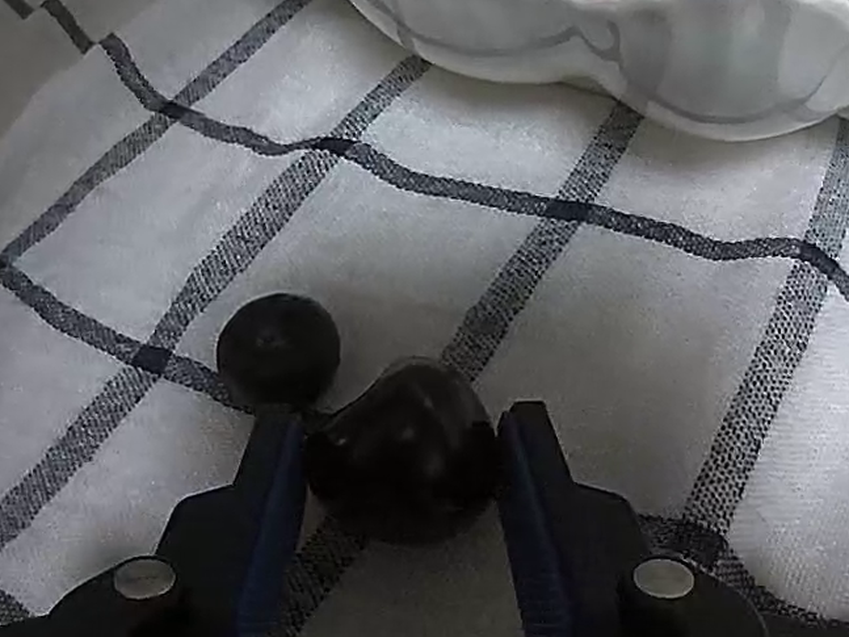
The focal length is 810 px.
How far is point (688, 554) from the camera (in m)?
0.110
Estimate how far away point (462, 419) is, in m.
0.115
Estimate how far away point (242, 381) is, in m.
0.140
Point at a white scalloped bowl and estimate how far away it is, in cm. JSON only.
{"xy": [734, 24], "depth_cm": 10.1}
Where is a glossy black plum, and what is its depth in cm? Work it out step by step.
Position in the image: (406, 462)
Edges: (356, 398), (465, 526)
Apparent size = √((465 - 356)² + (526 - 398)²) = 168 px
Real size ≈ 2.5 cm
Depth = focal length × real size / apparent size = 810 × 2.5 / 168 = 12.1 cm
